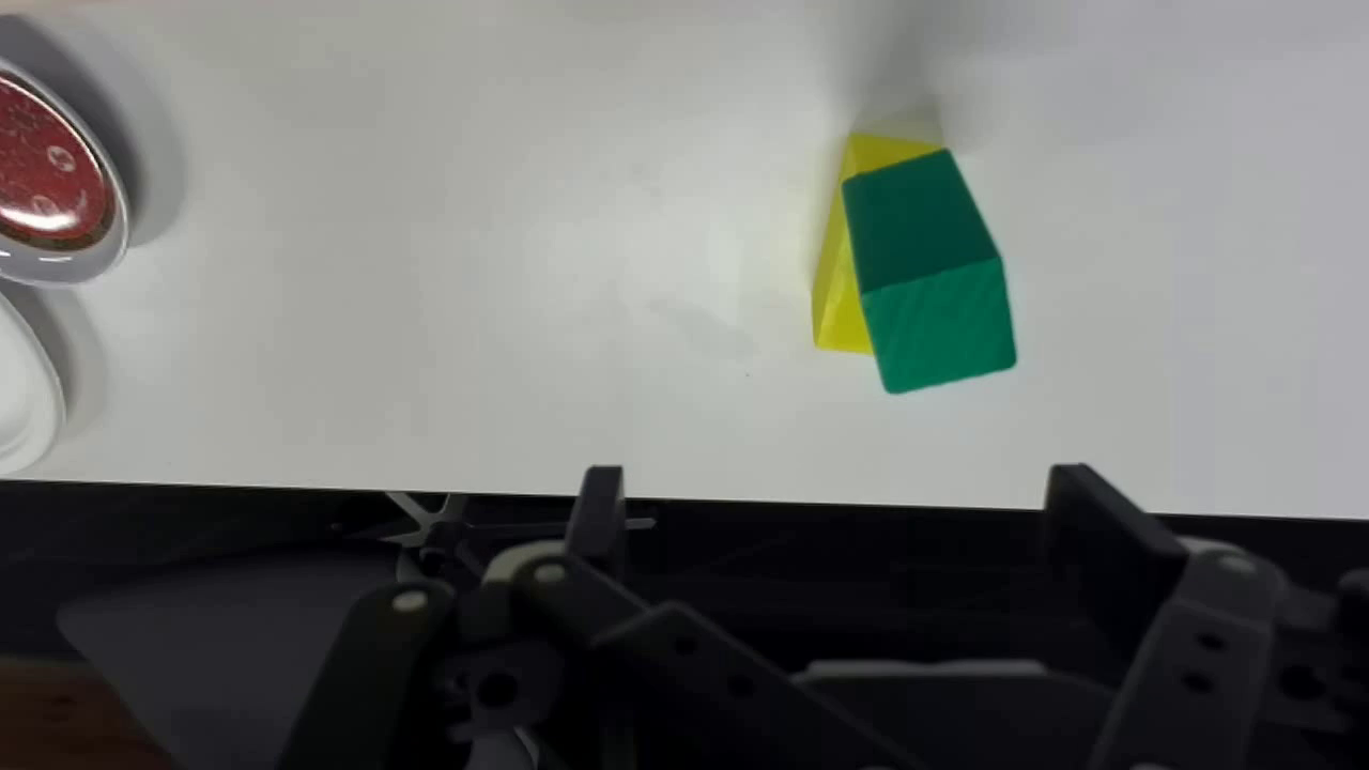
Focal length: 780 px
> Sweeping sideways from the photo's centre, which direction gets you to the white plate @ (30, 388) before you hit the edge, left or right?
Left
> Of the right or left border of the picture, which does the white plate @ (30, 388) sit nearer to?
Left
